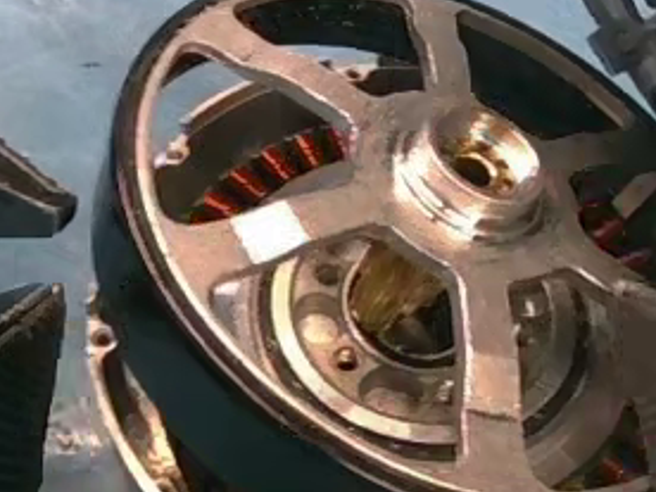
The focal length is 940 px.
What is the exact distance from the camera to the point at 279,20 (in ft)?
0.406

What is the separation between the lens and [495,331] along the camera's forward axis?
99 mm

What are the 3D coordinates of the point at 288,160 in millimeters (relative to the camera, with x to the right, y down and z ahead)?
(-5, -11, 124)

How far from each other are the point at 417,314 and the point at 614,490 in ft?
0.088

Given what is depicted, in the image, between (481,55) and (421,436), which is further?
(481,55)

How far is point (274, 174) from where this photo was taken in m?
0.123

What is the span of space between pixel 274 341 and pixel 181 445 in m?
0.022

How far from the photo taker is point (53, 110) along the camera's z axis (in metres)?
0.185

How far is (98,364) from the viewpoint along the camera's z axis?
0.116m

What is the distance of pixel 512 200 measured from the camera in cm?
10.3

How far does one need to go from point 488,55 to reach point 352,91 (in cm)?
2.3

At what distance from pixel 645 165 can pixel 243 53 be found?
50 mm

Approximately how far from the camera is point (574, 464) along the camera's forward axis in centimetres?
10.7

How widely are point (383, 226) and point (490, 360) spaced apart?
0.018 m

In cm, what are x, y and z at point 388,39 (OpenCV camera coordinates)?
(0.8, -2.8, 12.9)

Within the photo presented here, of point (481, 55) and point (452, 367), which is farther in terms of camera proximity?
point (481, 55)

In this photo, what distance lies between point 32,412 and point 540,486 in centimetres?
5.1

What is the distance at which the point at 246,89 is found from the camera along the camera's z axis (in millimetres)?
120

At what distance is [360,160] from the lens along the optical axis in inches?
4.22

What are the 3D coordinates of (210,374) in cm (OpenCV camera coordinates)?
(-1.2, 1.3, 9.7)

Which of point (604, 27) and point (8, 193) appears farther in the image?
point (604, 27)
